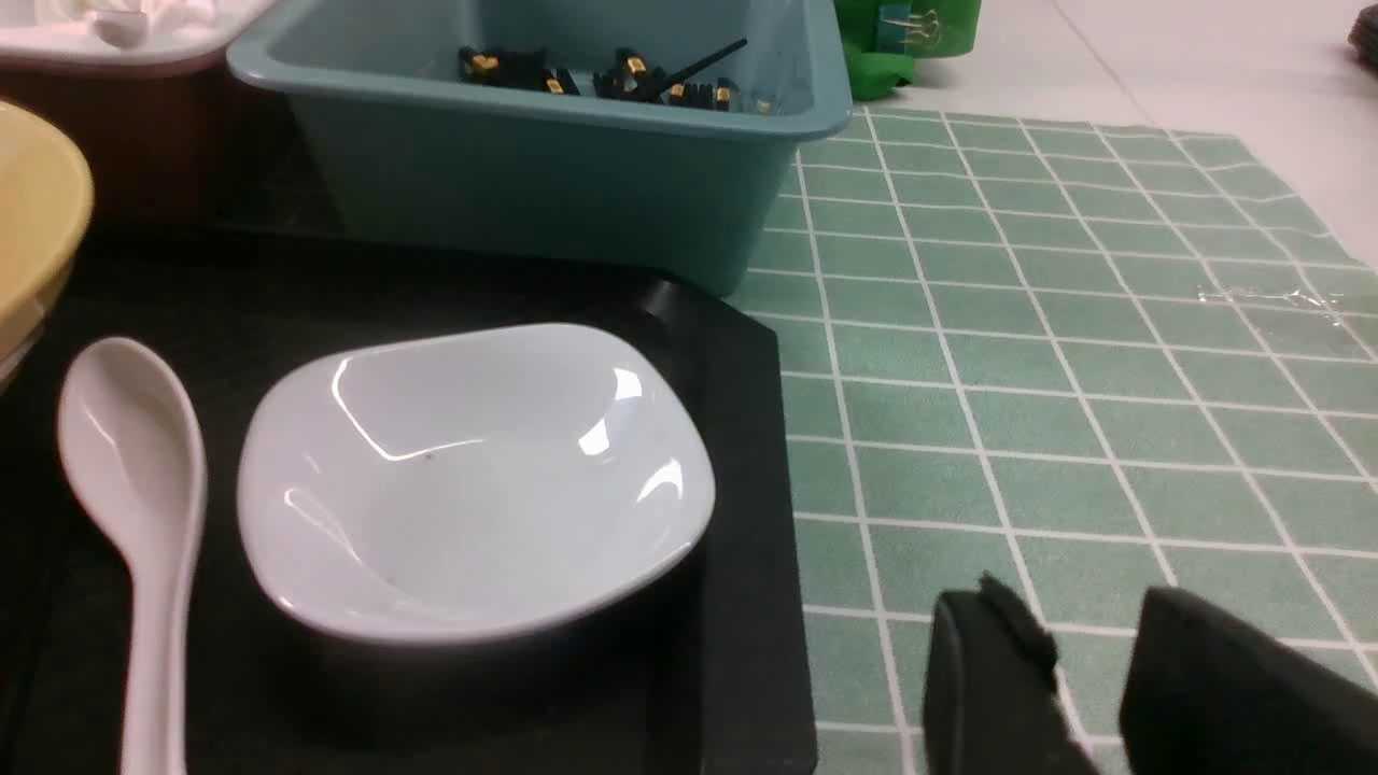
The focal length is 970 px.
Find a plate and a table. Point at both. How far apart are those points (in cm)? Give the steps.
Plate: at (473, 483), depth: about 31.3 cm
Table: at (1023, 431), depth: about 37.4 cm
Gap in the image plane: about 19.6 cm
Depth gap = 37.4 - 31.3 = 6.1 cm
Straight-line distance = sqrt(gap in the image plane^2 + depth gap^2) = sqrt(19.6^2 + 6.1^2) = 20.5 cm
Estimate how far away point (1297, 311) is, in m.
0.46
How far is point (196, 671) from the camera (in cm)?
26.1
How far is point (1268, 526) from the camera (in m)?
0.34
